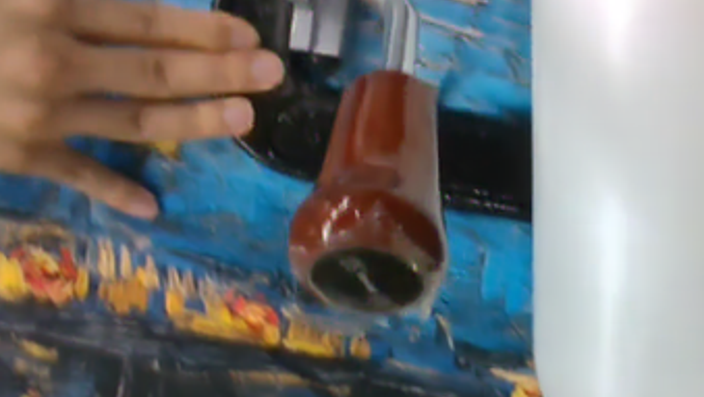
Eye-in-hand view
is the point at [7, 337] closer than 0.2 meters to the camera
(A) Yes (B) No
B
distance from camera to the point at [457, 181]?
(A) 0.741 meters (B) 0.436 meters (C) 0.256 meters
B
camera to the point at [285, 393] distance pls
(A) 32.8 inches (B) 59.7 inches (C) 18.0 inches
C
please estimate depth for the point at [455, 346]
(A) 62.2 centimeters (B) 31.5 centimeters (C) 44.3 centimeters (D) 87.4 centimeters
C
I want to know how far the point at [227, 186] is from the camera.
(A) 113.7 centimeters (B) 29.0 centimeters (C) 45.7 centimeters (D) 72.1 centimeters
C
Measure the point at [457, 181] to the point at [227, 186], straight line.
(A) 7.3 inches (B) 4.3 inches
B
